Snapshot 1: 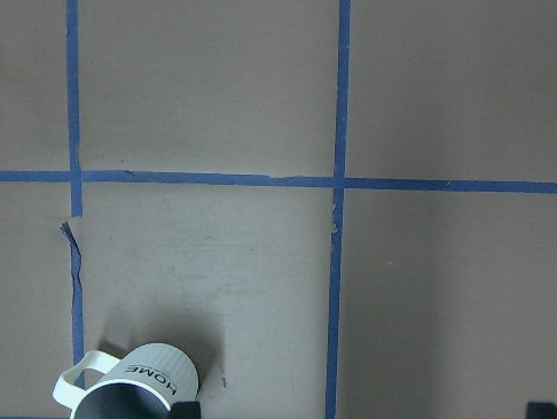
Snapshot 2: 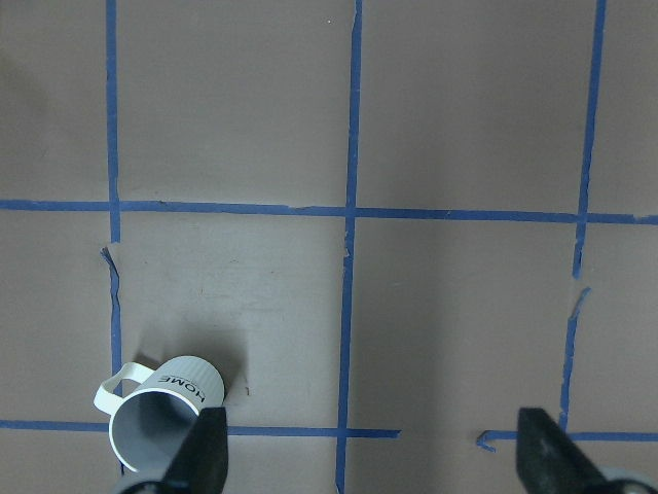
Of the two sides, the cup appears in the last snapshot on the left.
